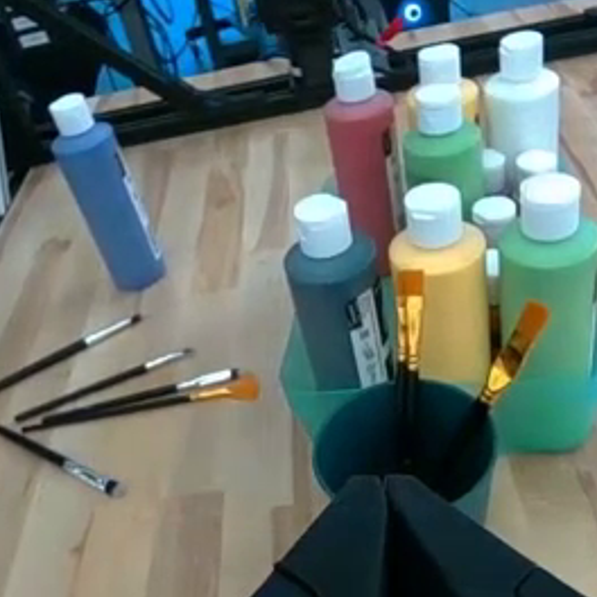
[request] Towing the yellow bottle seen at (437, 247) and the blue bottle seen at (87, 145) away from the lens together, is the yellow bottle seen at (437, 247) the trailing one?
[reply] yes
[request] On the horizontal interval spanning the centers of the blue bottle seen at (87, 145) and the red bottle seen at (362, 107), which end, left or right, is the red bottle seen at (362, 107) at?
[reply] right
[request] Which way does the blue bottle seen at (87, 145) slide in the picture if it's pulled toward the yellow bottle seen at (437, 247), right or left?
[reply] right
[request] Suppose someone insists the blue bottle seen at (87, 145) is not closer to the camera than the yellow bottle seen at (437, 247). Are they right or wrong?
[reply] right
